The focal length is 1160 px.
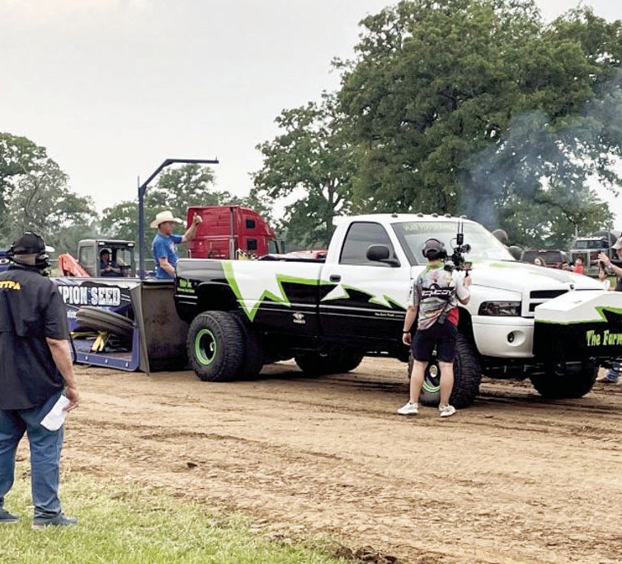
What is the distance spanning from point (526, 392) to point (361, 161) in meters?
40.1

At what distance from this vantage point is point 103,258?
101ft

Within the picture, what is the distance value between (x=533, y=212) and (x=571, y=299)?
37.9 m

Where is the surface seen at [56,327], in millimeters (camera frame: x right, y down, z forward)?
(-1470, 262, 6675)

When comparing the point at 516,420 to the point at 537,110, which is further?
the point at 537,110

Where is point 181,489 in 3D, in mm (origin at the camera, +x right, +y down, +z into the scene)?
(-880, 1410, 7839)

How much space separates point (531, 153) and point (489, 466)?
4146 centimetres

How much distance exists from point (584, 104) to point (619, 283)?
120 ft

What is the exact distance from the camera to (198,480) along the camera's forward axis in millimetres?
8160

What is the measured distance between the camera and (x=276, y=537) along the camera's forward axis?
21.3 feet

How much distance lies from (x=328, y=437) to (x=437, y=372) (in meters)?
2.12

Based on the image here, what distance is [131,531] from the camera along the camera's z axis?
665 cm

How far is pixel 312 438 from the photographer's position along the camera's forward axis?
988 cm

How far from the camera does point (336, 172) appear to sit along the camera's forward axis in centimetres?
6932

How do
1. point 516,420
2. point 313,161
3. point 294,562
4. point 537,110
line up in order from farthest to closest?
point 313,161
point 537,110
point 516,420
point 294,562

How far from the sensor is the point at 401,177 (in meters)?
50.6

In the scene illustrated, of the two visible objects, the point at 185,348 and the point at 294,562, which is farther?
the point at 185,348

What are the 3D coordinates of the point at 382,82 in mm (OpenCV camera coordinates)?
(3116, -8675, 50847)

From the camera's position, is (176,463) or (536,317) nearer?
(176,463)

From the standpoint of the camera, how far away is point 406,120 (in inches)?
2011

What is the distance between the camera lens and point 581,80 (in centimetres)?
4964

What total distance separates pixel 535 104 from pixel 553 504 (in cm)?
4293

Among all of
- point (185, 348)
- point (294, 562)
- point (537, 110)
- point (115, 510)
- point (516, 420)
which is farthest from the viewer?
point (537, 110)
